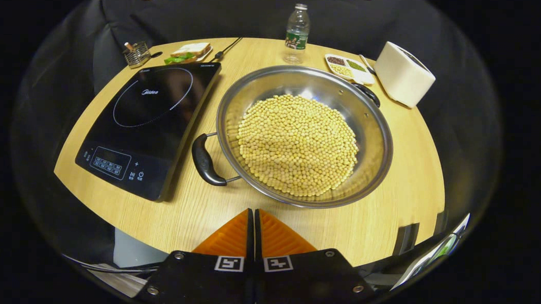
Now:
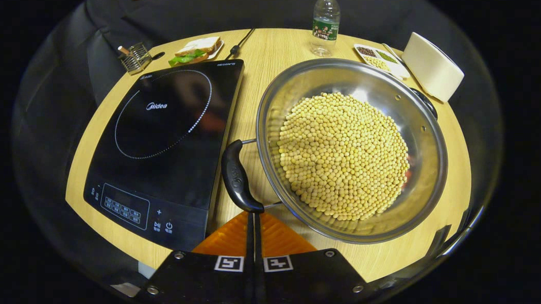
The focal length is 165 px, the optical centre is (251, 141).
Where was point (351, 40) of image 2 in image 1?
[326, 51]
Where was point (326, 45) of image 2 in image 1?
[299, 54]
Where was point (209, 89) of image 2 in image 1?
[190, 83]
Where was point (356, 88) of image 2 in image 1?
[304, 89]
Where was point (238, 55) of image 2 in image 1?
[221, 60]
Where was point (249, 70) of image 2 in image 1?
[227, 72]
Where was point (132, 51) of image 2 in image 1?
[135, 48]
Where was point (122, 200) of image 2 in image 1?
[109, 157]
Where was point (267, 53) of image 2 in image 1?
[245, 59]
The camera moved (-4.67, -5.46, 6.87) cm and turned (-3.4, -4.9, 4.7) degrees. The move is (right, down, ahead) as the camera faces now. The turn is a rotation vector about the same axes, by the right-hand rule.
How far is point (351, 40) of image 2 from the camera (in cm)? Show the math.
In image 1: (326, 51)
Lens distortion: too large to triangulate
Depth by eye ≈ 40.1 cm
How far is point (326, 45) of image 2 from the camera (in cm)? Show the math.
In image 1: (299, 54)
Lens distortion: too large to triangulate
Depth by eye ≈ 30.5 cm
